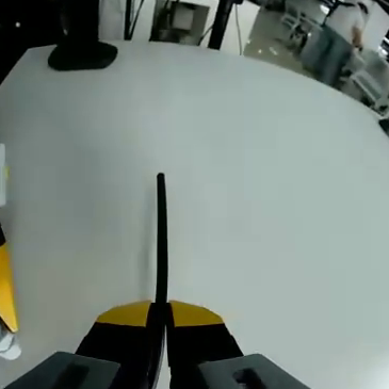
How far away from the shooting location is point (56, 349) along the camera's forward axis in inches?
3.81

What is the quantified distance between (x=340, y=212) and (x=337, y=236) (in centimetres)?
3.6

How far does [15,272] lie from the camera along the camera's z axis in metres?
0.111

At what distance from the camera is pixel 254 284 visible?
0.519 feet

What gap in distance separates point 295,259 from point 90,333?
171 millimetres

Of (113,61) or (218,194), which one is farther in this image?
(113,61)

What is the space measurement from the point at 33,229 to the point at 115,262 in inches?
2.62

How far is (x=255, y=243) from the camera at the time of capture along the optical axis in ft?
0.579

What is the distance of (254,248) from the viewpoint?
0.174m

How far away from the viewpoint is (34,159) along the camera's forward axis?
15.9 cm

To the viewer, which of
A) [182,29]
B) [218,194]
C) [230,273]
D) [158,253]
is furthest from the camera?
[182,29]

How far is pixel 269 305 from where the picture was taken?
0.153 meters

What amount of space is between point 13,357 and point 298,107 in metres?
0.451

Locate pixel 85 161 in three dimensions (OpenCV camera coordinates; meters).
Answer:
(-0.090, -0.028, 0.172)

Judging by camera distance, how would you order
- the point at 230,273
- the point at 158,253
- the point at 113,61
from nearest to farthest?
the point at 158,253
the point at 230,273
the point at 113,61

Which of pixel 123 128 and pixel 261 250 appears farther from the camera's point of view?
pixel 123 128

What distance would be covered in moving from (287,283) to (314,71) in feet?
11.379

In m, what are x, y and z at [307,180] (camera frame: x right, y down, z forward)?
(0.131, -0.015, 0.237)

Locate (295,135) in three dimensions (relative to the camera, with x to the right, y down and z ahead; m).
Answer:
(0.140, -0.077, 0.278)

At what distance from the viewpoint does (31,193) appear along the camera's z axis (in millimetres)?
143

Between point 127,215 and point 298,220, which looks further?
point 298,220

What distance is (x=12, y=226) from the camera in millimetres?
126

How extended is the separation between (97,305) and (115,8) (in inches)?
67.36
